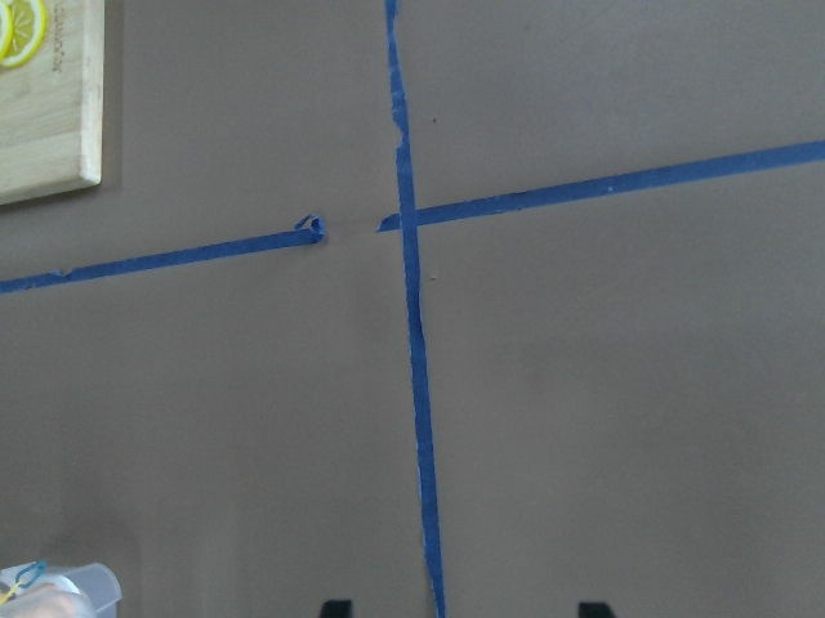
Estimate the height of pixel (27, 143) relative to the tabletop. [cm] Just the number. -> 1.6
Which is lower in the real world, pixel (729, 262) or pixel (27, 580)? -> pixel (729, 262)
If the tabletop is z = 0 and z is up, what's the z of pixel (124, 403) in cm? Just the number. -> 0.0
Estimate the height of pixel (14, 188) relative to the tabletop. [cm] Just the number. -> 1.5
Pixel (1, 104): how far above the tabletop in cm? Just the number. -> 1.7
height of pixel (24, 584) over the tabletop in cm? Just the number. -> 3.7
